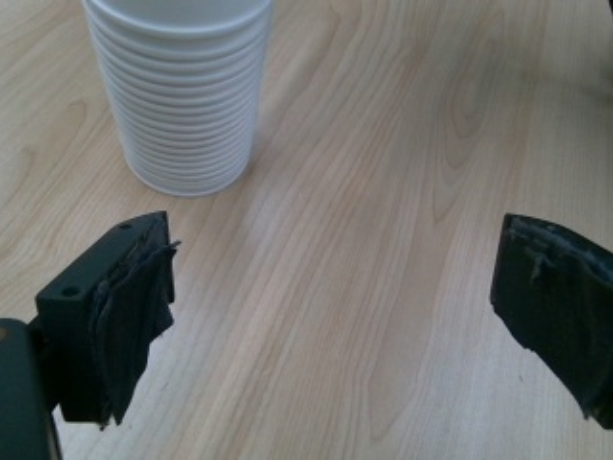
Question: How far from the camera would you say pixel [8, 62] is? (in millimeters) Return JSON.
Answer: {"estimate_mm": 244}

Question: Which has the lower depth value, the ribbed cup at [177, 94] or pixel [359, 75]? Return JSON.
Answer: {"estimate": "ribbed cup at [177, 94]"}

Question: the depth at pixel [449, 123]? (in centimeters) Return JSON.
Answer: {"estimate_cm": 29.4}

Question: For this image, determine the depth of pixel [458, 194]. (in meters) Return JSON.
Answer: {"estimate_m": 0.265}

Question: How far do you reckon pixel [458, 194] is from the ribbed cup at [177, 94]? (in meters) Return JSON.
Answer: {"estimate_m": 0.182}

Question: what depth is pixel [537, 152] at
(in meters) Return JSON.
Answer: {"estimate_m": 0.298}

